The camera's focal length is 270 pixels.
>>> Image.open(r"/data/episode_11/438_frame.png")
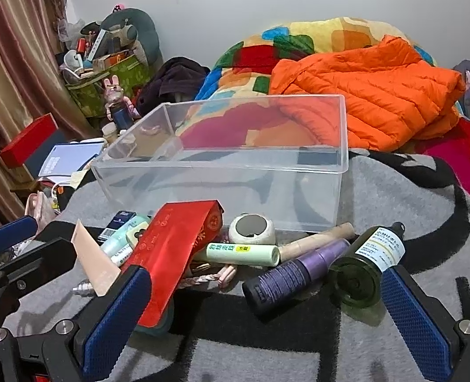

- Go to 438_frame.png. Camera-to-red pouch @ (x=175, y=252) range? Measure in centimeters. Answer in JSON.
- {"result_cm": 19.4}
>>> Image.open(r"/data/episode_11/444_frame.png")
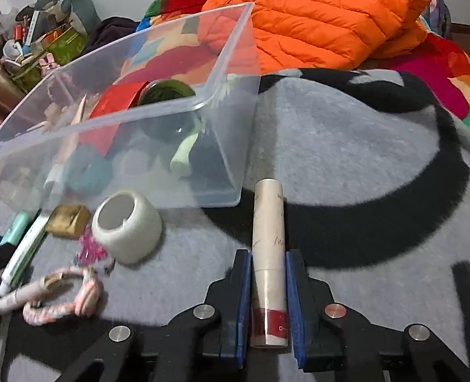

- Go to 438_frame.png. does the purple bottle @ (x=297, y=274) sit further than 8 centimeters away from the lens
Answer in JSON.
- {"result": true}
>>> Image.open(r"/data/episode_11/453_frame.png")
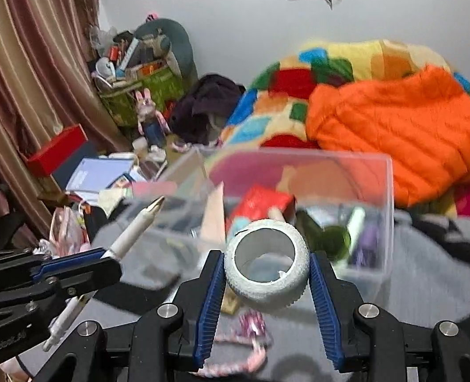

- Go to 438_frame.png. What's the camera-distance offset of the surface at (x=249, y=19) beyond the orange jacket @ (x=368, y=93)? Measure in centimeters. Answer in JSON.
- {"result_cm": 104.8}
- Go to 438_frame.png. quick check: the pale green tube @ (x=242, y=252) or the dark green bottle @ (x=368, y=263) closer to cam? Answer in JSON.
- {"result": "dark green bottle"}
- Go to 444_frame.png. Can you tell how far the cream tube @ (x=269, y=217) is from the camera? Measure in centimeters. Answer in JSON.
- {"result_cm": 13.0}
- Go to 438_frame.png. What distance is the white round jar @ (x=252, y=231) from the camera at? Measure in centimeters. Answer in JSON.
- {"result_cm": 22.4}
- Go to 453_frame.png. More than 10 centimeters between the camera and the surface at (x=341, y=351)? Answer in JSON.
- {"result": false}
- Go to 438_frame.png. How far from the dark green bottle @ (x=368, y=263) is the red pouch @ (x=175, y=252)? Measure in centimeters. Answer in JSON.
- {"result_cm": 13.2}
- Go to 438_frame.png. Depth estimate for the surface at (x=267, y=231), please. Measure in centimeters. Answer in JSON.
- {"result_cm": 21.5}
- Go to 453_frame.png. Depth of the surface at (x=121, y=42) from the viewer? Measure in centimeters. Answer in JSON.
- {"result_cm": 174.2}
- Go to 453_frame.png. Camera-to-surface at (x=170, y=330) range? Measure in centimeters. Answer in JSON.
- {"result_cm": 7.3}
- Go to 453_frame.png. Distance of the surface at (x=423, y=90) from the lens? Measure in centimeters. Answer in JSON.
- {"result_cm": 49.3}
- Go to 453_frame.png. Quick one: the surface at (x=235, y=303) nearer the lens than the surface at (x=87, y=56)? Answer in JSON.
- {"result": true}
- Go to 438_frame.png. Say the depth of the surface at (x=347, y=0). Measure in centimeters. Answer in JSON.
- {"result_cm": 126.3}
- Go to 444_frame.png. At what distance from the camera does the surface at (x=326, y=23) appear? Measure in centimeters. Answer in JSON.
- {"result_cm": 35.0}
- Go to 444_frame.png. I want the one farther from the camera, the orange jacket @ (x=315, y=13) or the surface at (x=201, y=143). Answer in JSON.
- {"result": "orange jacket @ (x=315, y=13)"}
